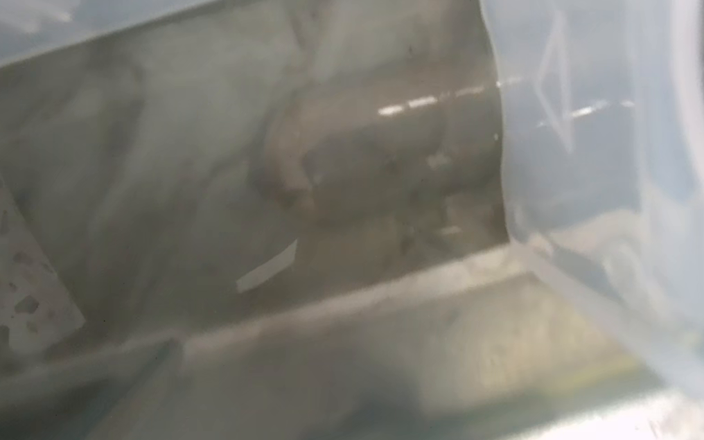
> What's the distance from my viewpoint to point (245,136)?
approx. 9.4 centimetres
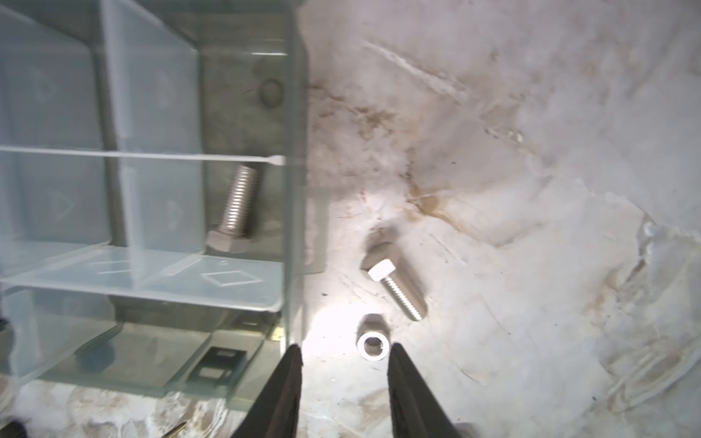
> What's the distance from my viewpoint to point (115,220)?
approx. 17.7 centimetres
